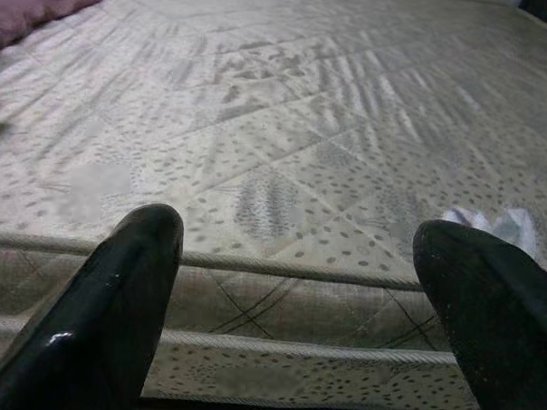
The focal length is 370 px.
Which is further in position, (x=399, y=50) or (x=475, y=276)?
(x=399, y=50)

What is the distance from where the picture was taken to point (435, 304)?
3.57 inches

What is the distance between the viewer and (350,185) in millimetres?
391

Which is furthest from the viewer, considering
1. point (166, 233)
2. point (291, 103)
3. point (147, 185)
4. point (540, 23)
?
point (540, 23)

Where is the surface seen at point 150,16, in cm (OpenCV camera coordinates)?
(-23.8, -36.4, 71.2)

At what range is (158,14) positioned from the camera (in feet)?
2.399

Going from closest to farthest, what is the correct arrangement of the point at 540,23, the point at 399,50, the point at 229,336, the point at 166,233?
the point at 166,233 < the point at 229,336 < the point at 399,50 < the point at 540,23

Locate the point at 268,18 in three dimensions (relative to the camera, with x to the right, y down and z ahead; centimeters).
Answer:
(-1.1, -40.7, 80.4)

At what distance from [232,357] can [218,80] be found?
1.277ft

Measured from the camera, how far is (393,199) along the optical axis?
384 millimetres

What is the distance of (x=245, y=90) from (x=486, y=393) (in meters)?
0.506

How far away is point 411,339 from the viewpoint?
1.016ft

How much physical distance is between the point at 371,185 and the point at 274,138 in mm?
128

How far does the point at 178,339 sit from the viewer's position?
30.5 centimetres

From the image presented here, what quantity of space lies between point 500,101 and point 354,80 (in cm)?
26.6

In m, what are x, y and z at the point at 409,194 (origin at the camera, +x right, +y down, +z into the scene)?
(0.147, -0.011, 0.395)

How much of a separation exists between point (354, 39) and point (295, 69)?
249 millimetres

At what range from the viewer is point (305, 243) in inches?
12.68

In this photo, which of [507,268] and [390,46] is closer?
[507,268]

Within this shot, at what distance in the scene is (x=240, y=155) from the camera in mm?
406

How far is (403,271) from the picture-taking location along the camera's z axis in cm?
31.3

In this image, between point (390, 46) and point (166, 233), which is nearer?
point (166, 233)

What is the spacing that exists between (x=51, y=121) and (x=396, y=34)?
2.495ft
